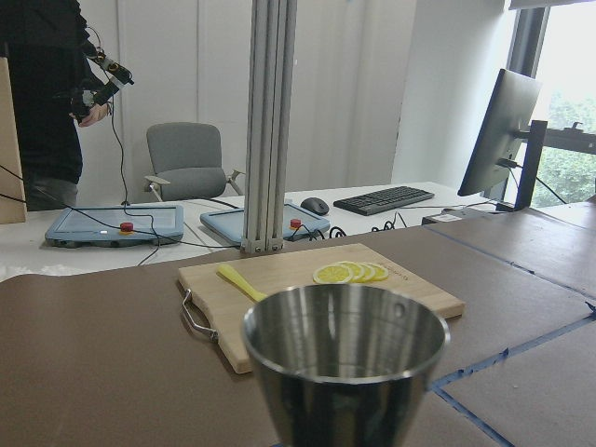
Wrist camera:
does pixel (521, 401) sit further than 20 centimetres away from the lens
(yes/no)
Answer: Yes.
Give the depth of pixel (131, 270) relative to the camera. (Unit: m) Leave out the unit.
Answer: 0.647
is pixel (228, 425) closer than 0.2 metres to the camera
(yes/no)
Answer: No.
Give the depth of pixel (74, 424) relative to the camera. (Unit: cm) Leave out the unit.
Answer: 36.2
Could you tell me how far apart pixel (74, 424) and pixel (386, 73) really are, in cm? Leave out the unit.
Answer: 248.6
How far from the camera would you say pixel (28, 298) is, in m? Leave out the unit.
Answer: 0.545
